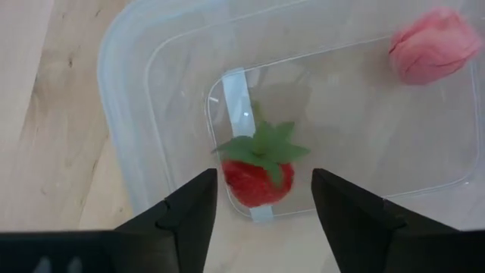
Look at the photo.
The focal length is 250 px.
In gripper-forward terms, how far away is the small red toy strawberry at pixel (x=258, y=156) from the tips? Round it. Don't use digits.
One centimetre
